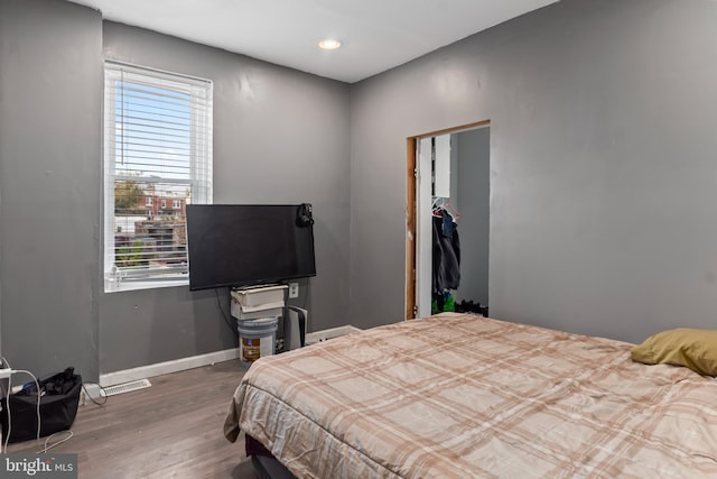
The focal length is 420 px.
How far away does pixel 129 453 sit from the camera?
219 cm

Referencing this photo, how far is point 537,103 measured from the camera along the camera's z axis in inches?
111

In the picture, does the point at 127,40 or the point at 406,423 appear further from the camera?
the point at 127,40

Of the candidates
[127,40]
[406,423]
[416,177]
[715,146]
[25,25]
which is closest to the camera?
[406,423]

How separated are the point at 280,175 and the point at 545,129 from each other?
225 centimetres

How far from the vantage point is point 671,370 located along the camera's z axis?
5.86 feet

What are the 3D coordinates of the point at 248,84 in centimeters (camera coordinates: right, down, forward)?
(-96, -135, 365)

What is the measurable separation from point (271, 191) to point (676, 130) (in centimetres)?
295

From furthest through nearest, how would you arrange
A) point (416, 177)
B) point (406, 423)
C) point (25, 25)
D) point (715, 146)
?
point (416, 177) > point (25, 25) > point (715, 146) > point (406, 423)

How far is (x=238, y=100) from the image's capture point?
3.59 metres

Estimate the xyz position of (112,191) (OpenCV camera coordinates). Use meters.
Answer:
(-1.82, -0.36, 3.08)

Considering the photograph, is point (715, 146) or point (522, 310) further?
point (522, 310)

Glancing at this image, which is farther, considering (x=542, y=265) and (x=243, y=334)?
(x=243, y=334)

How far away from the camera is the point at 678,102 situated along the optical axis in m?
2.21

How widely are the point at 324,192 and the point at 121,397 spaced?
7.87 feet

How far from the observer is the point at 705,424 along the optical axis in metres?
1.32

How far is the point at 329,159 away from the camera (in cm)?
420

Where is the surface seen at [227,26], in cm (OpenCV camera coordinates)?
(-96, -156, 306)

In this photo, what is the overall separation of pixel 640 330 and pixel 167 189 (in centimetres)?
339

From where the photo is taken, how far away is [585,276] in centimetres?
259

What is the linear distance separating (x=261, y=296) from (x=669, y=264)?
276 centimetres

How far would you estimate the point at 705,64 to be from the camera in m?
2.13

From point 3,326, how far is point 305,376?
6.88 ft
